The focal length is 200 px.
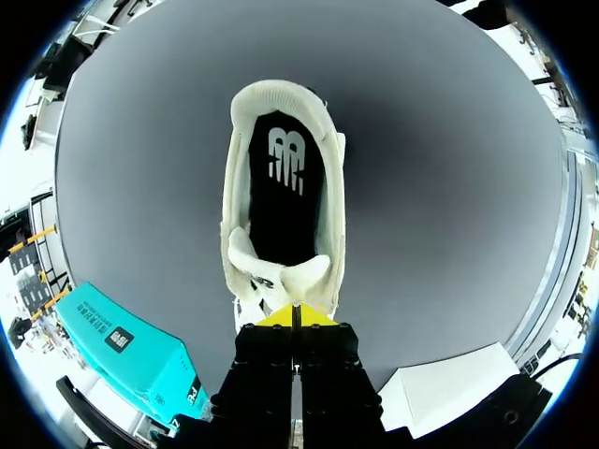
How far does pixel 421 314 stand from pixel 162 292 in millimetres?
404

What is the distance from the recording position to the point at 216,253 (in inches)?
8.87

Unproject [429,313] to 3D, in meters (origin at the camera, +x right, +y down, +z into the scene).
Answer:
(0.197, 0.126, 0.228)

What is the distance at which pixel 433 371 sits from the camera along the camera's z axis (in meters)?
0.23

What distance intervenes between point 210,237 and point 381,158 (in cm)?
21.1

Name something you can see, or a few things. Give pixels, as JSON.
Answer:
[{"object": "pulled-back tongue", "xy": [281, 279]}, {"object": "teal shoebox", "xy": [122, 346]}]

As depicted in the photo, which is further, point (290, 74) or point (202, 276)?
point (202, 276)

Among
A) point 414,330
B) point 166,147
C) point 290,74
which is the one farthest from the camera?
point 414,330

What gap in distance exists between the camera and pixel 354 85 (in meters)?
0.16

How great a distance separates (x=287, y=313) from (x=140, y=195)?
26.7cm

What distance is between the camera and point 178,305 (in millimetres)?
258

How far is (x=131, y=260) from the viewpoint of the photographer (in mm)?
247

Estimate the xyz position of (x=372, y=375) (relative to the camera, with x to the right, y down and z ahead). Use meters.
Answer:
(0.137, 0.270, 0.272)

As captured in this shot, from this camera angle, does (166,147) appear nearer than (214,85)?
No

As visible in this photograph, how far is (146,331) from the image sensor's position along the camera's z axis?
0.873ft

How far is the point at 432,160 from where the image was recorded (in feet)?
0.57

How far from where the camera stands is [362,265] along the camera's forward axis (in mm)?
214

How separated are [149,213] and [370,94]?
12.39 inches
